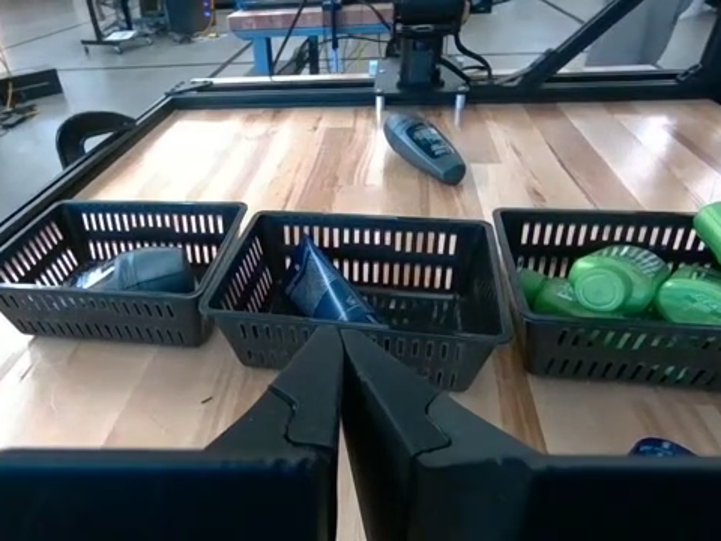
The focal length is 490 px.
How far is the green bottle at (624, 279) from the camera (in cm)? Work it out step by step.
Physical span ≈ 4.8 cm
Edges: (570, 279), (664, 279)
Span in pixels = 664 - 570 = 94 px
Depth = focal length × physical span / span in pixels = 490 × 4.8 / 94 = 25.0 cm
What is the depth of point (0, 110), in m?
4.485
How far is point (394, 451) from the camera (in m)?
0.066
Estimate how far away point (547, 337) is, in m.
0.246
